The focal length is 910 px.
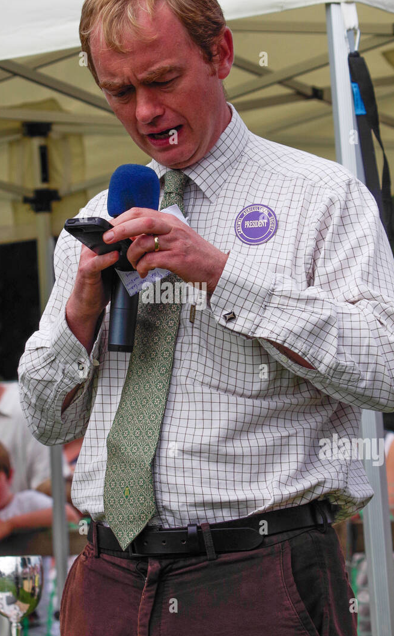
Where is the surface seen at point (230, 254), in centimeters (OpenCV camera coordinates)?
(5, -10, 147)

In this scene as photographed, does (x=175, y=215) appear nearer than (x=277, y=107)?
Yes

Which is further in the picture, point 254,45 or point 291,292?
point 254,45

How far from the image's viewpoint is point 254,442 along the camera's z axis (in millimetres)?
1508

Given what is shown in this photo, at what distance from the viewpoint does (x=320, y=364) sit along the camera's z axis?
1408 mm

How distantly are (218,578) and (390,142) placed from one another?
2.99 metres

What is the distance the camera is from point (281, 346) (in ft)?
4.84

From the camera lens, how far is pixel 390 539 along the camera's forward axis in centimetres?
210

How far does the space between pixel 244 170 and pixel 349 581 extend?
0.77 meters

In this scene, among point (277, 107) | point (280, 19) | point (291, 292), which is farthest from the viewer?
point (277, 107)

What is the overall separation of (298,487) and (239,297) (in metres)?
0.32

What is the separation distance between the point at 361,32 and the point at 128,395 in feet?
6.88

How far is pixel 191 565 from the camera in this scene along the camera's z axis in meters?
1.49

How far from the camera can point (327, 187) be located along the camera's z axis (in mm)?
1596

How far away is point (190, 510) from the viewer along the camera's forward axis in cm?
150

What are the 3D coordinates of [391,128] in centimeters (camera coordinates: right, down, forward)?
(87, -85, 409)

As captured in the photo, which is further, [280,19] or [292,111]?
[292,111]

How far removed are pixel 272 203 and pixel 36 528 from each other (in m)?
3.95

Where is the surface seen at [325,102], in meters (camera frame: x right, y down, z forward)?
(0.57, -0.95, 4.05)

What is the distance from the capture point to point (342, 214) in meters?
1.57

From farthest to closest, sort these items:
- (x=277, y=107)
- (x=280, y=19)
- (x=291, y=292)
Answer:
(x=277, y=107)
(x=280, y=19)
(x=291, y=292)

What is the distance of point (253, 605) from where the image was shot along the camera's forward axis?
1460 millimetres

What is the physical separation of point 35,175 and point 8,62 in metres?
1.00
